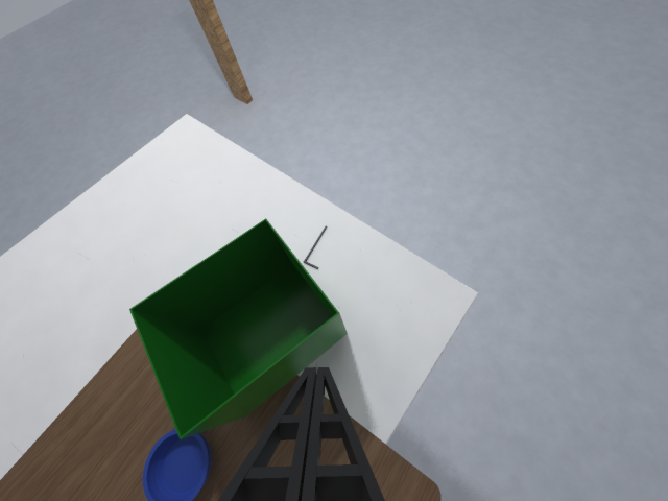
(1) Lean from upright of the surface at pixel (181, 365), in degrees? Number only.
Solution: 0
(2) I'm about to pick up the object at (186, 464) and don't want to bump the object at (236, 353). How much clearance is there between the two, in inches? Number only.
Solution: 1.7
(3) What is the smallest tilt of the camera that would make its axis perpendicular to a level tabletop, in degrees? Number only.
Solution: 26
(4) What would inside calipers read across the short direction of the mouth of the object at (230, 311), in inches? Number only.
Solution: 5.1
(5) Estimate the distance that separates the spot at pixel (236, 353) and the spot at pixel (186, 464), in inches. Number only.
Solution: 5.1
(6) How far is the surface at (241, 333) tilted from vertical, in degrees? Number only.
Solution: 90
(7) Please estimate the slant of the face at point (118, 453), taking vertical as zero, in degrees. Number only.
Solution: 90
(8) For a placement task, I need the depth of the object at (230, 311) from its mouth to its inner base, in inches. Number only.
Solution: 5.1
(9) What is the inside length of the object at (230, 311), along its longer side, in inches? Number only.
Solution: 6.3
